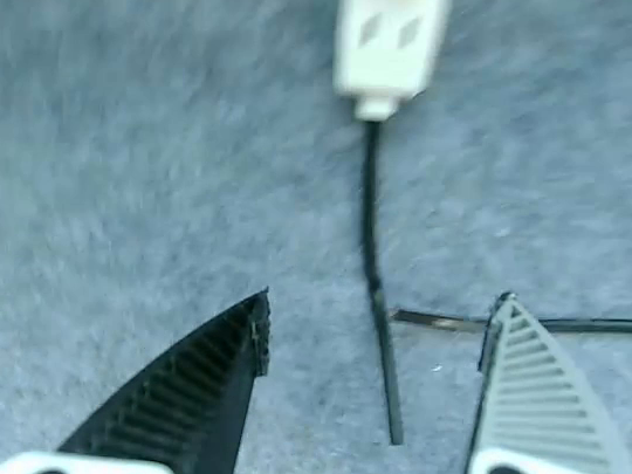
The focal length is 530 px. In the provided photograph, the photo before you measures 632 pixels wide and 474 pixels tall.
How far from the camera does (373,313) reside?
22.3 cm

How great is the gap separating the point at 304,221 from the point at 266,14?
0.259 feet

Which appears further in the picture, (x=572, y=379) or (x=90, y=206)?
(x=90, y=206)

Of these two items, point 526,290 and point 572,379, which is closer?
point 572,379

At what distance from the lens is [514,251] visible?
0.21 m

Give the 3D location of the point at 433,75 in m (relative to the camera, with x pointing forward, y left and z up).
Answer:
(0.194, -0.042, 0.058)

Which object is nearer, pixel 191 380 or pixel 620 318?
pixel 191 380

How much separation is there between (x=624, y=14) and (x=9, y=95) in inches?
9.02

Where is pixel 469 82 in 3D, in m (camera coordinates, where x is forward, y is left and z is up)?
(0.194, -0.055, 0.056)

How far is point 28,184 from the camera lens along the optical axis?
22.0 cm

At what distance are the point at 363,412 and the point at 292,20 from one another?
0.544ft

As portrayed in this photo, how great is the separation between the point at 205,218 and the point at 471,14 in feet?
0.41

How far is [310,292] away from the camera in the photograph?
22.3cm

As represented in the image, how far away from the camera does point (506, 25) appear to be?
0.614 feet

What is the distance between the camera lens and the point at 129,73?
0.20m

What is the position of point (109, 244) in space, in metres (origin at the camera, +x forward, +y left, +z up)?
(0.225, 0.089, -0.003)

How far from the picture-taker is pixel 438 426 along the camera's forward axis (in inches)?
9.31

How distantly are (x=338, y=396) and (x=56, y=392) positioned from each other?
13.4 centimetres

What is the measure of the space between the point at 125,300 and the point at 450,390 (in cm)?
14.7

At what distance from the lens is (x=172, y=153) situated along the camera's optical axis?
8.34 inches

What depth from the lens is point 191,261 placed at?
0.22 metres
